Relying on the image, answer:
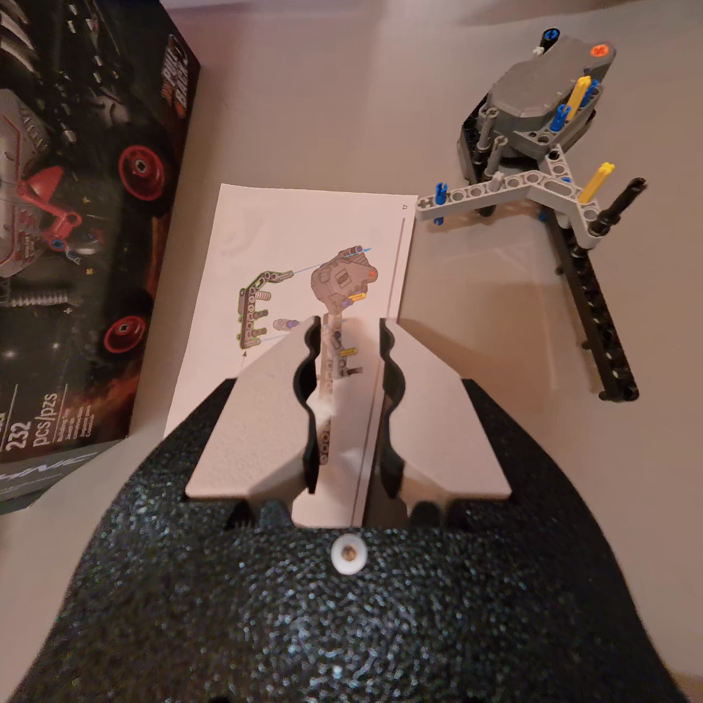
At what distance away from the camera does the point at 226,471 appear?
6.7cm

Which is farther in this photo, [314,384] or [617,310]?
[617,310]

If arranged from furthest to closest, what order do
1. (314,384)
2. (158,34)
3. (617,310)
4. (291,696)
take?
(158,34), (617,310), (314,384), (291,696)

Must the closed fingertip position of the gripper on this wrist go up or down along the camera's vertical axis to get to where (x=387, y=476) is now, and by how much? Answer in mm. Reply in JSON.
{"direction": "down", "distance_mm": 47}

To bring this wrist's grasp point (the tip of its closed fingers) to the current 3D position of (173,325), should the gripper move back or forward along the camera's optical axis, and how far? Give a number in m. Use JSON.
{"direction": "forward", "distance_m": 0.040}

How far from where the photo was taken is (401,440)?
0.075 m

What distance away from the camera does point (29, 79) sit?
12.2 centimetres

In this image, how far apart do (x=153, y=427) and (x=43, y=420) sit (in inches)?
2.07

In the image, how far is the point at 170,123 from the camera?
190mm

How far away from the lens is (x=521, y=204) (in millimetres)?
161

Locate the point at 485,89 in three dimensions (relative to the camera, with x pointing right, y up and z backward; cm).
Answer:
(7.7, 15.1, -17.0)

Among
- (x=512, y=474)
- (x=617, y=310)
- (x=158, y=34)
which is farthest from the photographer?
(x=158, y=34)

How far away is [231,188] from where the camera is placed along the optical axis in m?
0.192

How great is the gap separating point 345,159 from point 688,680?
0.306m

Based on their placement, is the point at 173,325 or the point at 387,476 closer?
the point at 387,476

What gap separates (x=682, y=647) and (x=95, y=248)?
13.27 inches

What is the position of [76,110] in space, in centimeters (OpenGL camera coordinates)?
(-13.0, 11.4, -14.0)

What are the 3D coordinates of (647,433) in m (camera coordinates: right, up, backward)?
(0.140, -0.039, -0.140)

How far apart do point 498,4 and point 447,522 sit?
0.895 feet

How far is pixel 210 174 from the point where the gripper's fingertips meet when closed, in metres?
0.148

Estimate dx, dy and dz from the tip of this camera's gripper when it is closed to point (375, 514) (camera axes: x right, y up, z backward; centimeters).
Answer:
(1.3, -10.2, -0.6)

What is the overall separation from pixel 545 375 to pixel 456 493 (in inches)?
4.62

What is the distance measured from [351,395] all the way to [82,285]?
0.151 metres

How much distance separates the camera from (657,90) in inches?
6.05

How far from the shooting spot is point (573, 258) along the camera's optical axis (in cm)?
13.4

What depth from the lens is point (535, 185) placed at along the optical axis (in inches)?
5.12

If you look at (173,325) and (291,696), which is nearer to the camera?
(291,696)
